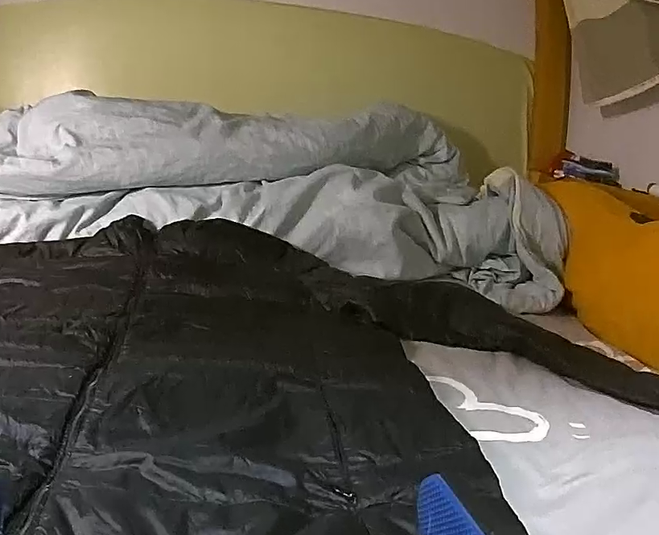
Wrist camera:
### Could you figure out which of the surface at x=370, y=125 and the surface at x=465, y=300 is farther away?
The surface at x=370, y=125.

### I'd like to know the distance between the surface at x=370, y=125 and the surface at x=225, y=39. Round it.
42cm.

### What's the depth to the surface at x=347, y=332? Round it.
53cm.

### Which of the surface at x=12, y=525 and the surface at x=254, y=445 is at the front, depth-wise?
The surface at x=12, y=525.

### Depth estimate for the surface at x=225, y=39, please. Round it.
107cm.

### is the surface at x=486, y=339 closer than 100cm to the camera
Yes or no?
Yes.

